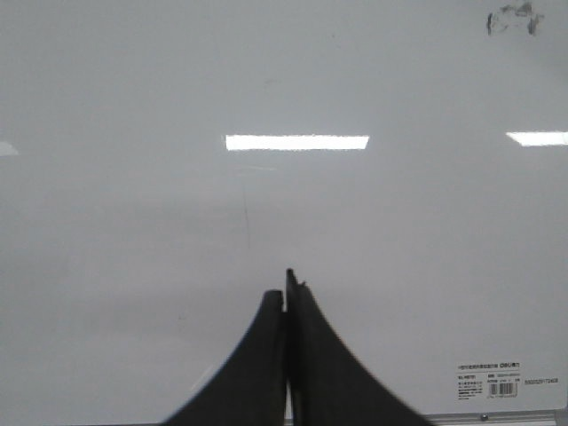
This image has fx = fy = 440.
Is the gripper more to the left than the printed label seen at column 506, row 379 is? Answer yes or no.

yes

From the tips of the fingers, how far forward along the approach axis is the printed label seen at column 506, row 379? No need to be exact.

It's 16 cm.

How much do I need to move up or down, in my own frame, to center the gripper on the printed label seen at column 506, row 379? No need to be exact.

You need 16 cm down.

